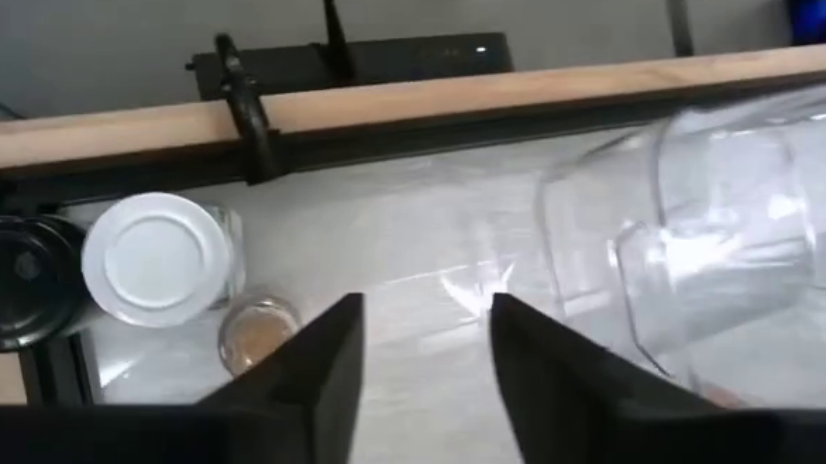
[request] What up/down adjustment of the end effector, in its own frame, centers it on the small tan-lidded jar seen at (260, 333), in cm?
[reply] For the arm to point straight at the small tan-lidded jar seen at (260, 333), its up/down shift in the tool frame is 7.6 centimetres down.
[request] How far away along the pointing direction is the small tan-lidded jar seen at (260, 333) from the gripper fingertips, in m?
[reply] About 0.114 metres, forward only.
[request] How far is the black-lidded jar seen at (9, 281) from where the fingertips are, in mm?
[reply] 136 millimetres away.
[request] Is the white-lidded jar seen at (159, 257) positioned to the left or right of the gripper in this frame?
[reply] Left!
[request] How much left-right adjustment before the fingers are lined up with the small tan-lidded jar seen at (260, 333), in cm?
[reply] Roughly 8.0 centimetres to the left for the small tan-lidded jar seen at (260, 333).
